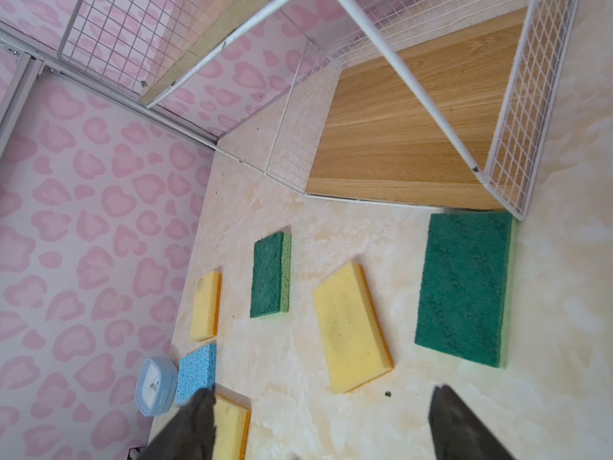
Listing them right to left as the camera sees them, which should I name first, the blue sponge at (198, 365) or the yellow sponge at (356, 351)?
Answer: the yellow sponge
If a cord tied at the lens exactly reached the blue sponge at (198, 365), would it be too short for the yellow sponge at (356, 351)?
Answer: no
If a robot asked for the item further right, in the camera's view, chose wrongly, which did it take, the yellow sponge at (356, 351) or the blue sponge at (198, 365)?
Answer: the blue sponge
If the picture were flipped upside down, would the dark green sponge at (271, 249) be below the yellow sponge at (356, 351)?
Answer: yes
